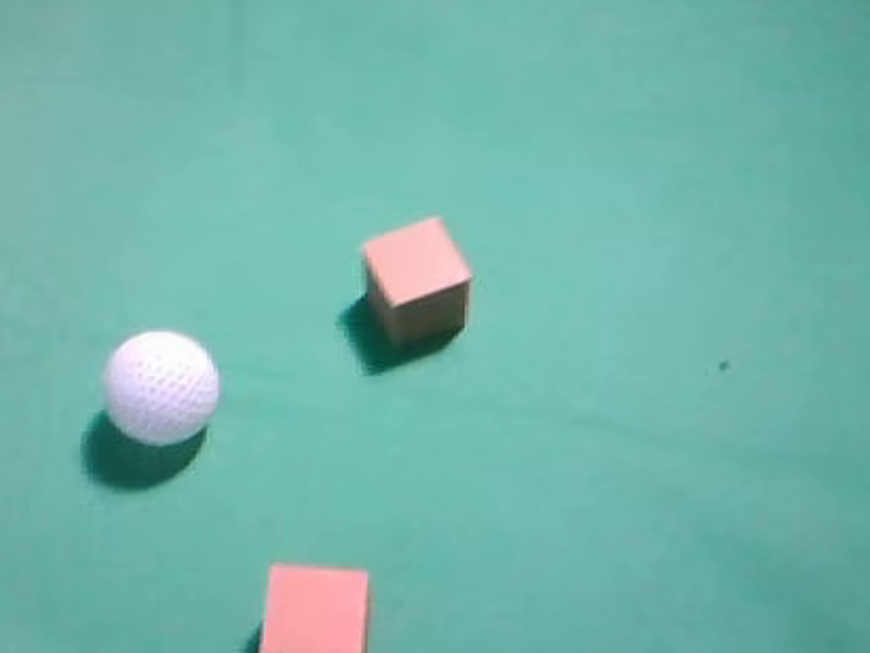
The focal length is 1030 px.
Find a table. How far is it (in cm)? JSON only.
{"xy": [773, 603], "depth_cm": 33.8}
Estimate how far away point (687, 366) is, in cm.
38.2
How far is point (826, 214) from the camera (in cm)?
41.3
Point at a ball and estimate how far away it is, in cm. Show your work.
Location: (163, 383)
Edges: (104, 388), (220, 388)
Apparent span = 220 - 104 = 116 px
Actual span ~ 3.9 cm
Distance = focal length * actual span / apparent span = 1030 * 3.9 / 116 = 34.6 cm
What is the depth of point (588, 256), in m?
0.41
